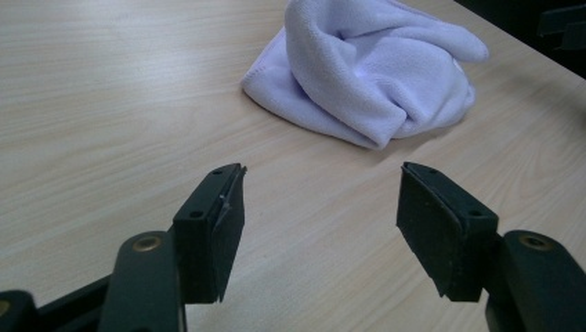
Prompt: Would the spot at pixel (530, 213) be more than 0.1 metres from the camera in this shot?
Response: yes

